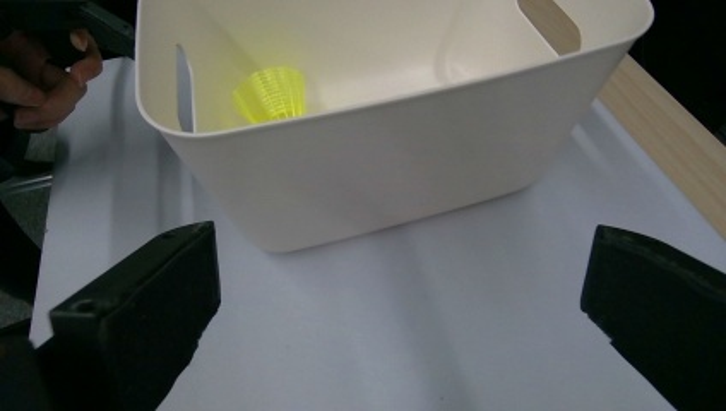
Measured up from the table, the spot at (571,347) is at 0.0 centimeters.
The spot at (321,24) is 6.9 centimeters above the table.
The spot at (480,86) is 14.4 centimeters above the table.
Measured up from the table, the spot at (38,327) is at 0.0 centimeters.
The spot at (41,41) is 11.4 centimeters above the table.
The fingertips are 16.0 centimeters off the table.
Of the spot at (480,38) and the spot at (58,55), the spot at (480,38) is lower.
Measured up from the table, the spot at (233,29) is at 8.1 centimeters.
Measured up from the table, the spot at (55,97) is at 7.9 centimeters.
